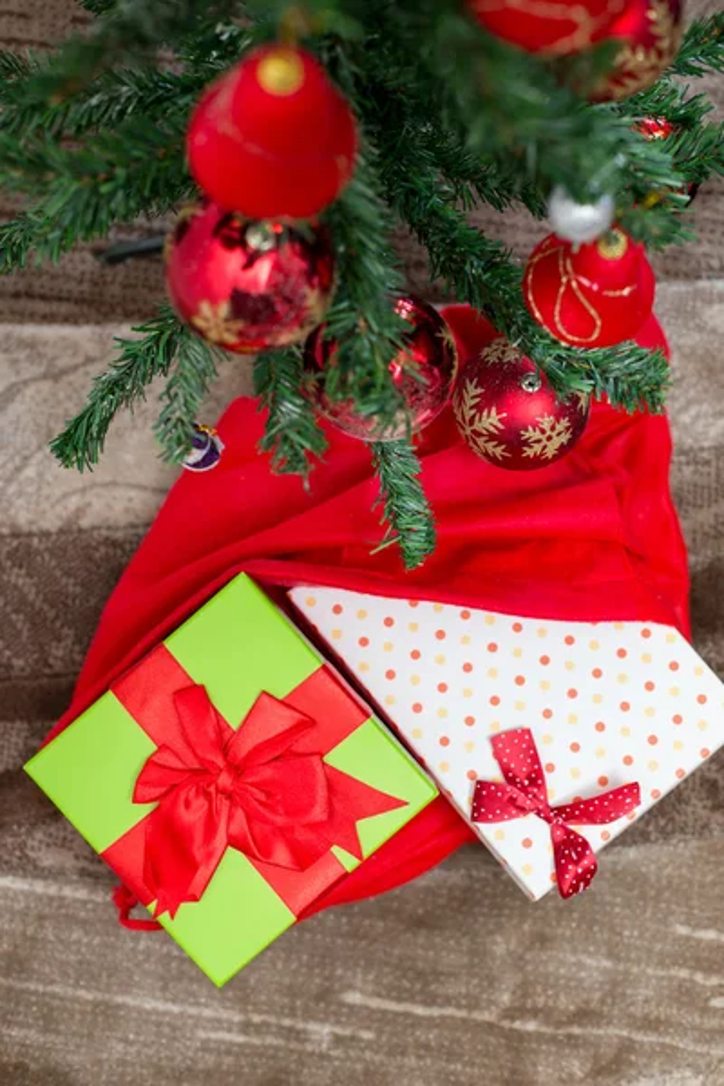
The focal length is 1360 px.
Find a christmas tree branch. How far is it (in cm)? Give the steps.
Location: (504, 285)
Edge pixels: (377, 133), (659, 408)
Apparent size = sqrt((659 - 377)**2 + (408 - 133)**2) = 394 px
Real size ~ 20.9 cm
Depth = focal length * real size / apparent size = 1360 * 20.9 / 394 = 72.1 cm
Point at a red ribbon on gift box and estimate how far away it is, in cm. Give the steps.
Location: (241, 788)
Edge pixels: (136, 784), (400, 802)
Apparent size = sqrt((400 - 136)**2 + (802 - 784)**2) = 265 px
Real size ~ 17.5 cm
Depth = focal length * real size / apparent size = 1360 * 17.5 / 265 = 89.8 cm
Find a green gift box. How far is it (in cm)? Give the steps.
Location: (232, 779)
Edge pixels: (76, 826), (384, 728)
Apparent size = sqrt((384 - 76)**2 + (826 - 728)**2) = 323 px
Real size ~ 21.4 cm
Depth = focal length * real size / apparent size = 1360 * 21.4 / 323 = 90.1 cm
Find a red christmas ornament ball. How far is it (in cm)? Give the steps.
Location: (274, 136)
Edge pixels: (247, 216), (303, 49)
Apparent size = sqrt((303 - 247)**2 + (216 - 49)**2) = 176 px
Real size ~ 7.1 cm
Depth = focal length * real size / apparent size = 1360 * 7.1 / 176 = 54.9 cm
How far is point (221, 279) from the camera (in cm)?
60.4
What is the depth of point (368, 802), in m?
0.900
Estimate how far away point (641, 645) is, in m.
0.926
